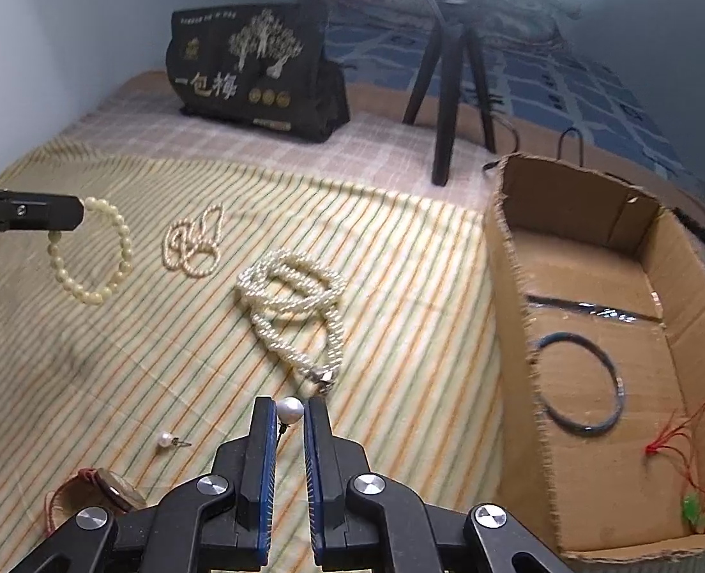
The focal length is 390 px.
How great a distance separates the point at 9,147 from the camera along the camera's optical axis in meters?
0.367

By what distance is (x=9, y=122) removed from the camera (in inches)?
13.93

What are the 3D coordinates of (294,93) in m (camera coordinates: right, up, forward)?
(-0.052, 0.195, 0.359)

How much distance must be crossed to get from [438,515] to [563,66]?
118.6 cm

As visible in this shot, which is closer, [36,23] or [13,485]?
[13,485]

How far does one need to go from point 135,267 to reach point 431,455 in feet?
0.777

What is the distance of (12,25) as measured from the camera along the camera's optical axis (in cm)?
28.8

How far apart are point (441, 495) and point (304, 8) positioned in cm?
40.6

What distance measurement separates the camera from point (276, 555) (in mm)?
145

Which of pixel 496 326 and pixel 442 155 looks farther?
pixel 442 155

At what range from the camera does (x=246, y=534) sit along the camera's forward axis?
0.203 feet

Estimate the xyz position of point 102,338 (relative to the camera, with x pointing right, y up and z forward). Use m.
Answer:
(-0.161, -0.033, 0.216)

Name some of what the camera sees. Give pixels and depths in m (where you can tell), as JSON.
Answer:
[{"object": "pearl earring", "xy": [290, 410], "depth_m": 0.133}, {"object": "open cardboard box", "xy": [508, 278], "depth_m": 0.194}, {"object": "black printed bag", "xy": [252, 68], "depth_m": 0.366}, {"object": "dark bangle", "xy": [581, 380]}, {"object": "red-string charm", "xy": [684, 451]}, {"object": "tripod", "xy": [450, 93], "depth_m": 0.322}]

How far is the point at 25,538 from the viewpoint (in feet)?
0.405

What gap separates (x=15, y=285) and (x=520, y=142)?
0.549 meters

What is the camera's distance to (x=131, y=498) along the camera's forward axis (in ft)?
0.462

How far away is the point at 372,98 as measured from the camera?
0.479m

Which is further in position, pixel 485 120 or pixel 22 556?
pixel 485 120
